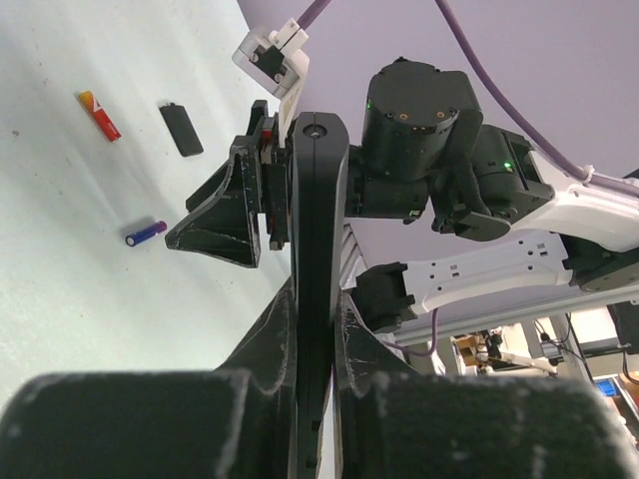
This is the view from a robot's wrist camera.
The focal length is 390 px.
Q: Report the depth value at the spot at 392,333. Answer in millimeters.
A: 839 mm.
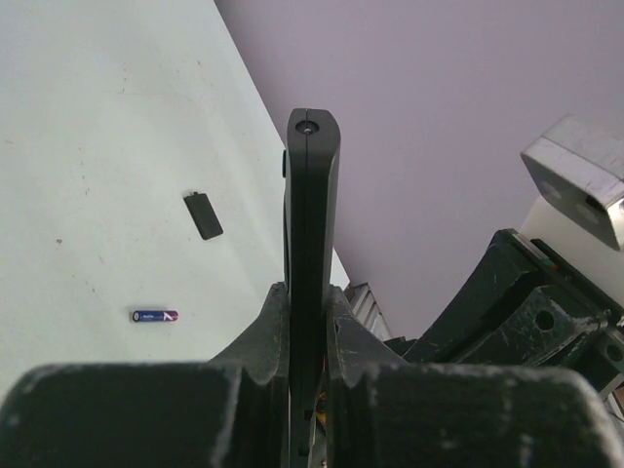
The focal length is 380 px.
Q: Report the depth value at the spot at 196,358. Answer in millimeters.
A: 378 mm.
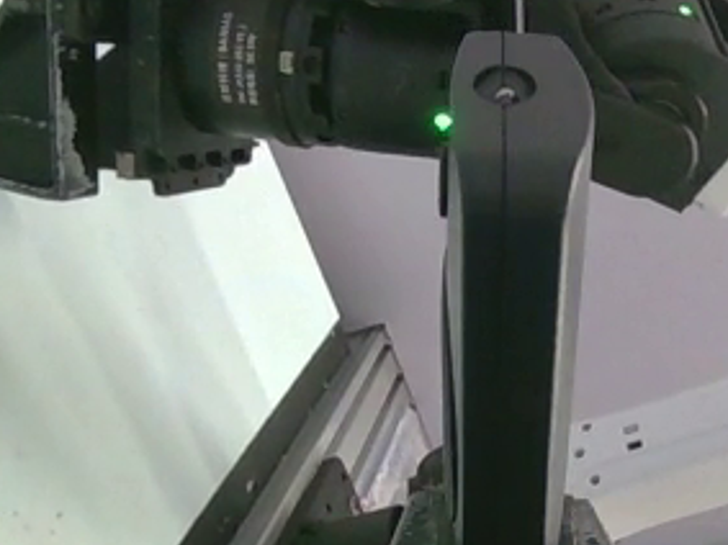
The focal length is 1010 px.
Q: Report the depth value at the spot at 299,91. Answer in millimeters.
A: 347 mm.
